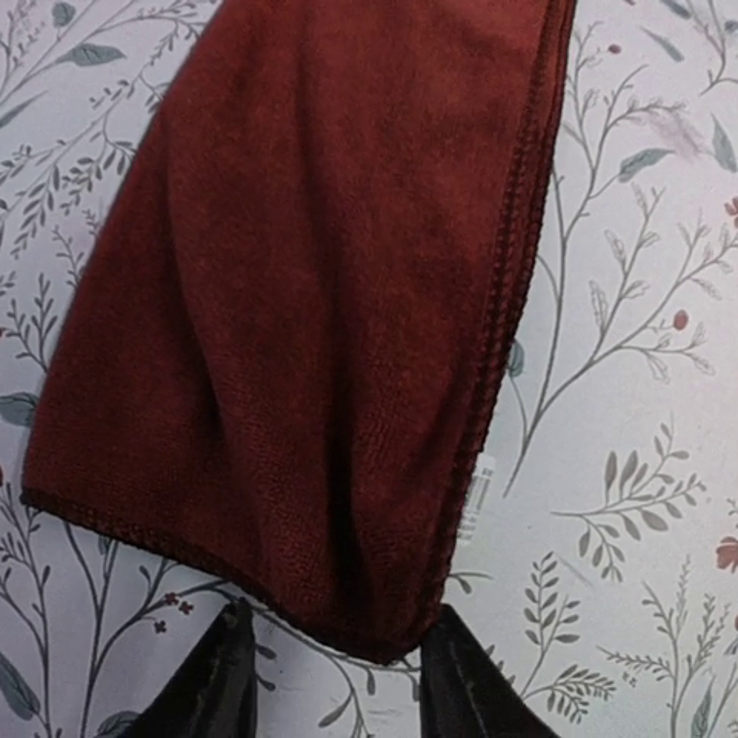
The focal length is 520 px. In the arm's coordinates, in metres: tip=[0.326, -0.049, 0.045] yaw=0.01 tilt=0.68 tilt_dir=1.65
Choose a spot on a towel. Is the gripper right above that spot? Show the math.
Towel: pixel (277, 368)
Going straight down, the gripper lands at: (344, 599)
Offset right in the image ≈ -0.017 m
Offset up in the image ≈ 0.058 m
Image right, in the arm's axes = (cos(yaw), sin(yaw)) = (cos(0.01), sin(0.01)) = (1.000, 0.010)
Image up, in the arm's axes = (-sin(yaw), cos(yaw)) = (-0.010, 1.000)
Move = offset right * image right + offset up * image up = -0.017 * (1.000, 0.010) + 0.058 * (-0.010, 1.000) = (-0.018, 0.058) m
Target = tip + move = (0.326, -0.049) + (-0.018, 0.058) = (0.308, 0.009) m
Distance to move = sqrt((-0.018)^2 + 0.058^2) = 0.061 m
Lined up (within 0.02 m)? 0.061 >= 0.02, so no
